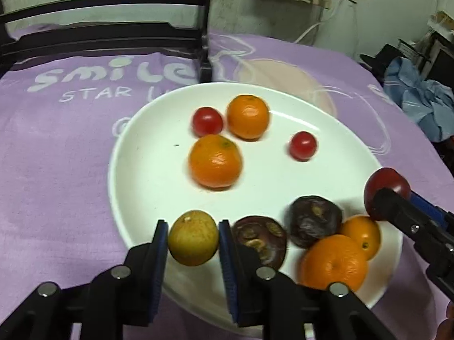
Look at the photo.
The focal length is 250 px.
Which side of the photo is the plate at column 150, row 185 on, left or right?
left
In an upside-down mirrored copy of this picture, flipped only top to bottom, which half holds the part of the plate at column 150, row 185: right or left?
left
